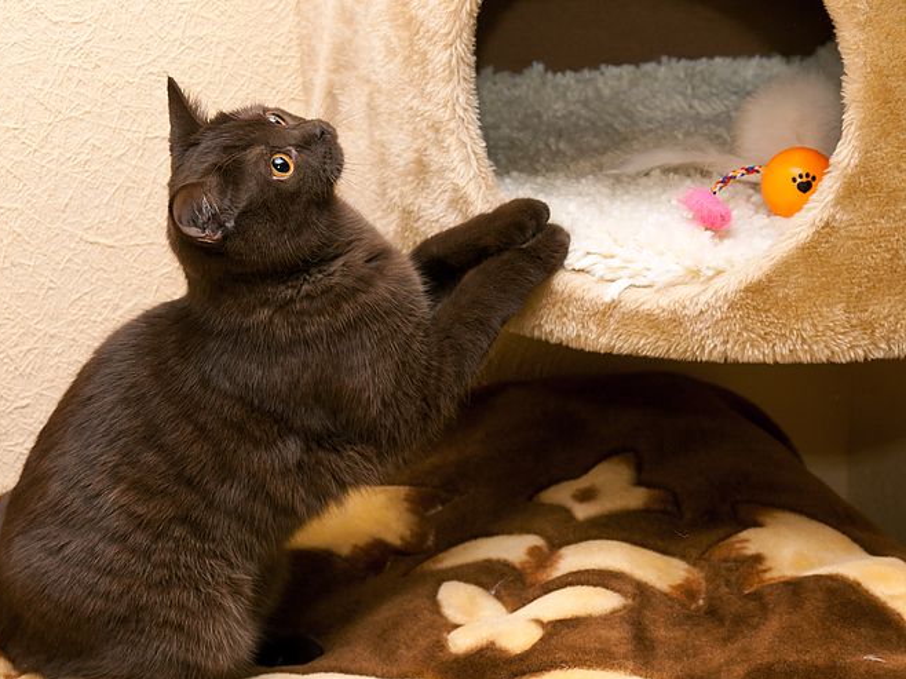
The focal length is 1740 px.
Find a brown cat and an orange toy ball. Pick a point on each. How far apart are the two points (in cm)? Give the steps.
Brown cat: at (243, 411), depth ~ 93.4 cm
Orange toy ball: at (792, 179), depth ~ 97.0 cm
Difference across the image ~ 33.1 cm
Depth difference = 97.0 - 93.4 = 3.6 cm
Straight-line distance = sqrt(difference across the image**2 + depth difference**2) = sqrt(33.1**2 + 3.6**2) = 33.3 cm
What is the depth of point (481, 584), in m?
1.006
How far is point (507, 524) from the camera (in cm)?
106.6
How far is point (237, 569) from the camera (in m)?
0.950
